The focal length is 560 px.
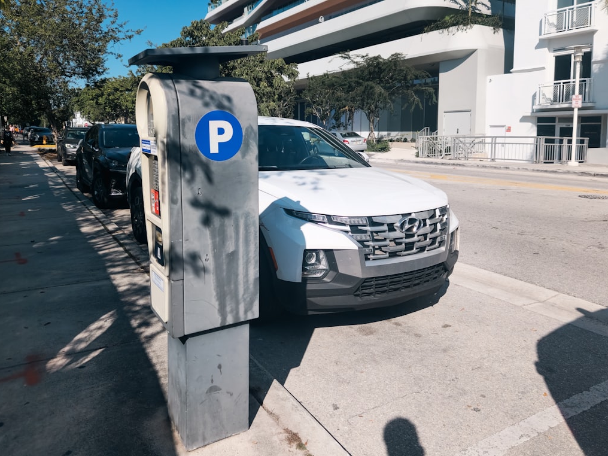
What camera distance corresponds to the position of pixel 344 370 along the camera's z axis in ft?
13.7

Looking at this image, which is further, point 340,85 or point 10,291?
point 340,85

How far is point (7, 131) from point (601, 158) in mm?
36856

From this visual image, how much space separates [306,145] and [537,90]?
2821cm

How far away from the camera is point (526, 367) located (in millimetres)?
4206

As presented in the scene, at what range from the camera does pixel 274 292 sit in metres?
4.50

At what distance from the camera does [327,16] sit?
54.4 metres

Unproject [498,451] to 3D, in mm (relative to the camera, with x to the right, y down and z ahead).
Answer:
(1107, 1270, 3158)

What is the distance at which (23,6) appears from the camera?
29.2 m

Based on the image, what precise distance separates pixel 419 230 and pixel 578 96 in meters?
22.7

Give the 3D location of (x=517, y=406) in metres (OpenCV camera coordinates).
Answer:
(1.40, 1.17, 3.64)

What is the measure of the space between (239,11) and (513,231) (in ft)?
236

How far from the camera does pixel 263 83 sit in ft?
124

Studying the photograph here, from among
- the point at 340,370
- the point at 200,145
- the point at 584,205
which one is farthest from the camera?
the point at 584,205

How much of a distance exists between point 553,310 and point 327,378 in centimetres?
268

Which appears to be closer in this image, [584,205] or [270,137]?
[270,137]

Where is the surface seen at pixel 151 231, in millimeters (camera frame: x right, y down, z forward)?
(-873, 22, 3196)

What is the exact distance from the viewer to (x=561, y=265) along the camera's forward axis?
7.06 m

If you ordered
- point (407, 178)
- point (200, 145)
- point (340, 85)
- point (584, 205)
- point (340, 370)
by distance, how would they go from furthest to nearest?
point (340, 85), point (584, 205), point (407, 178), point (340, 370), point (200, 145)

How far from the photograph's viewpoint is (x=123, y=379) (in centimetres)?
396

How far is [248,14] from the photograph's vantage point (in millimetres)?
66787

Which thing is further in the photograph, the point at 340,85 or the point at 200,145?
the point at 340,85

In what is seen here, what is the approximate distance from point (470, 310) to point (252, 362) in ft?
7.88
